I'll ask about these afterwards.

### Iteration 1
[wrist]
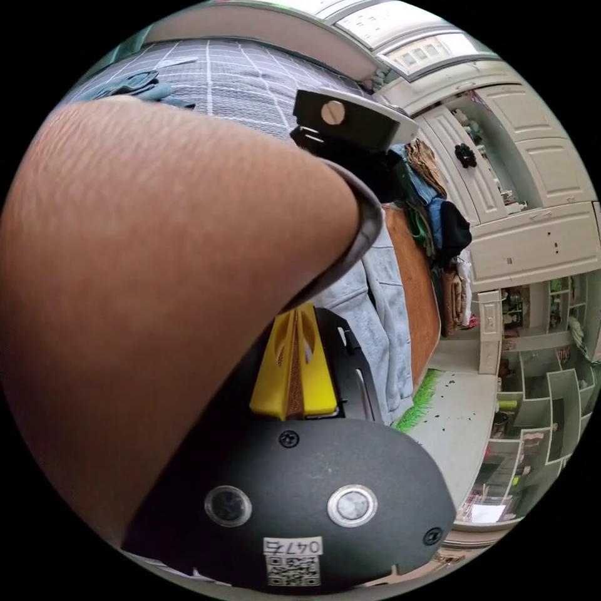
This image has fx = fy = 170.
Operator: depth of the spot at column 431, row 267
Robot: about 70.5 centimeters
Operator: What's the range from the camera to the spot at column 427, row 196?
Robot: about 52.4 centimeters
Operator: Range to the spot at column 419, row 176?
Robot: about 50.3 centimeters

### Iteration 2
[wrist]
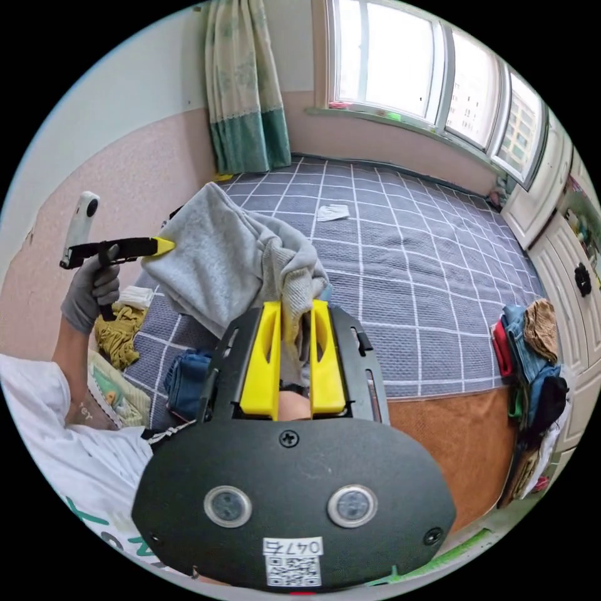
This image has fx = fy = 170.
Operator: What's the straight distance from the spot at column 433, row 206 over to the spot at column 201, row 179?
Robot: about 154.1 centimeters
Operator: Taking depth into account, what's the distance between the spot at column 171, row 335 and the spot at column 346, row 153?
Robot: about 156.5 centimeters
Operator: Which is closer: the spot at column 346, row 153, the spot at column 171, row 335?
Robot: the spot at column 171, row 335
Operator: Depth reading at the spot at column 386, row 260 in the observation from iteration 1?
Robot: about 46.4 centimeters
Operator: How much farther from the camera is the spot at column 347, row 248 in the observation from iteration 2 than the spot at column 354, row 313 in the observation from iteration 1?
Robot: 27.5 centimeters
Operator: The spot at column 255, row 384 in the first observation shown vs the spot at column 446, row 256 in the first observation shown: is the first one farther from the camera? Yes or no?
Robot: no
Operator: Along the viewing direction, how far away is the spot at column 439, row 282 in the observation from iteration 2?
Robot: about 55.5 centimeters
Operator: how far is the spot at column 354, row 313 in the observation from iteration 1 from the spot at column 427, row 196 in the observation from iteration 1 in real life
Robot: about 63.6 centimeters
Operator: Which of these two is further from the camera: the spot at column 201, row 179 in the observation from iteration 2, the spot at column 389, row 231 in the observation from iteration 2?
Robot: the spot at column 201, row 179 in the observation from iteration 2
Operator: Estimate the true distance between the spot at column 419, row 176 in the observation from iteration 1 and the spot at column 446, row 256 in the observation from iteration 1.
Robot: about 36.9 centimeters
